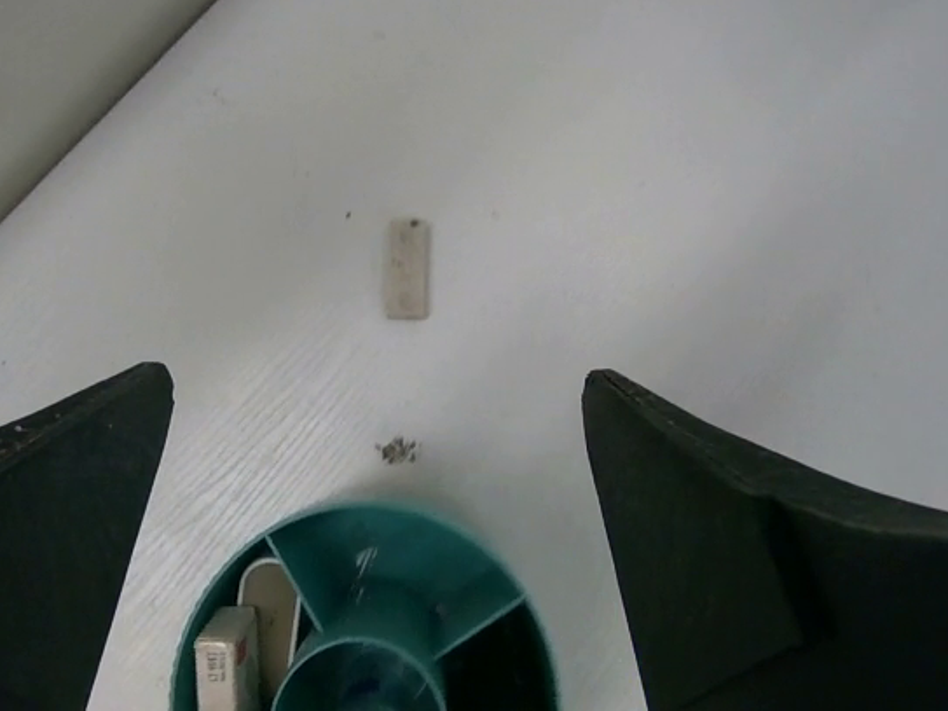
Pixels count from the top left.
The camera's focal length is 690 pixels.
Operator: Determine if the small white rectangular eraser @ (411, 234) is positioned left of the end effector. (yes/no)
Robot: no
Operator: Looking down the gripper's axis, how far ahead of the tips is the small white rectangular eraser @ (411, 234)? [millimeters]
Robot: around 189 mm
